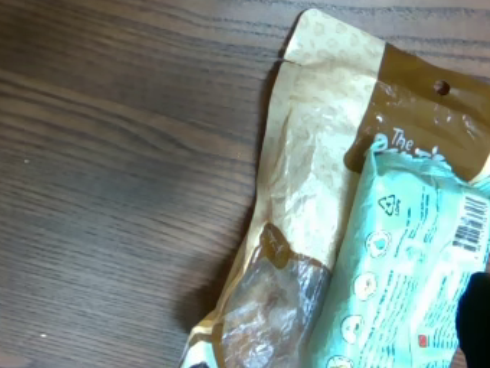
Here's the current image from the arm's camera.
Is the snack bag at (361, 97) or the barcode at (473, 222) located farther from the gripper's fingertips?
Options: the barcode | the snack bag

the barcode

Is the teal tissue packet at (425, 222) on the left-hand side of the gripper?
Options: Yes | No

No

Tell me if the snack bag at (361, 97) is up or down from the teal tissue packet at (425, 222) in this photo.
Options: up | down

up

